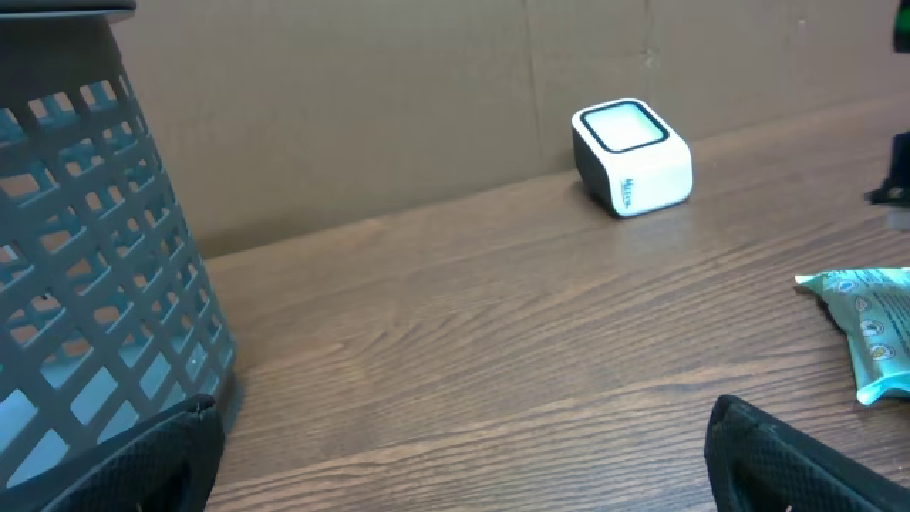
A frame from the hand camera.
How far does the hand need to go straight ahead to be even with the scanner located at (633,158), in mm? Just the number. 386
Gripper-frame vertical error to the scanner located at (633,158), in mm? 41 down
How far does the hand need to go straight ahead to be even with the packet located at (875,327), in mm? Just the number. 151
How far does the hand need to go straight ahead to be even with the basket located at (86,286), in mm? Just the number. 126
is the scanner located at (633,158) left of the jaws No.
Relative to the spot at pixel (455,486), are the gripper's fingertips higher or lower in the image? Higher.
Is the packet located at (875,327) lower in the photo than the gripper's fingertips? No.
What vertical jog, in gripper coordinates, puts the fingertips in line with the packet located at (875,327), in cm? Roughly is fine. 8 down
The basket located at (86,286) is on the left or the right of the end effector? left
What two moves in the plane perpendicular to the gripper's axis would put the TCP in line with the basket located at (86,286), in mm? 184 left / 41 down
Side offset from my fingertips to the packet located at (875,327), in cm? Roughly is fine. 24 right
